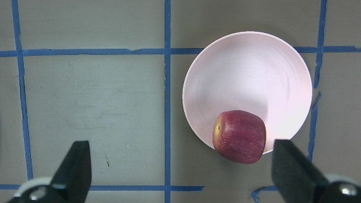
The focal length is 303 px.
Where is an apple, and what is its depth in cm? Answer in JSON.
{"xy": [240, 137], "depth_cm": 42.3}
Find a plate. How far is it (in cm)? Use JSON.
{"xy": [257, 76], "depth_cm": 48.0}
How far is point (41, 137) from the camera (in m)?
0.51
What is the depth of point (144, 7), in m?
0.47
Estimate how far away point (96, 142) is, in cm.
51.1
